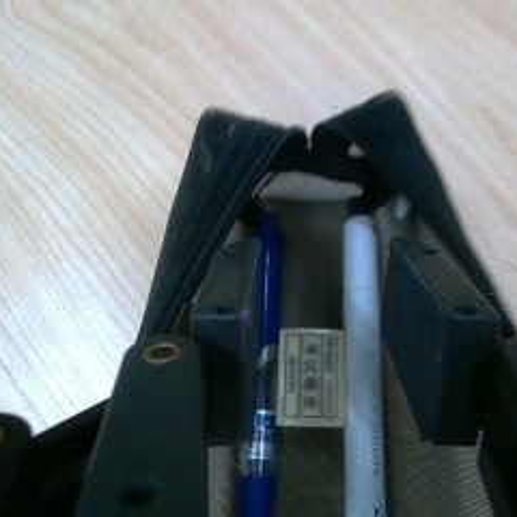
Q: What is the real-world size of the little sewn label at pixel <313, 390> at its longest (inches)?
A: 1.3 inches
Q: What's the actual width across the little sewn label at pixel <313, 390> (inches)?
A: 0.9 inches
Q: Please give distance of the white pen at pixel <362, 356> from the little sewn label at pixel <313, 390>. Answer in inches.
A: 0.8 inches
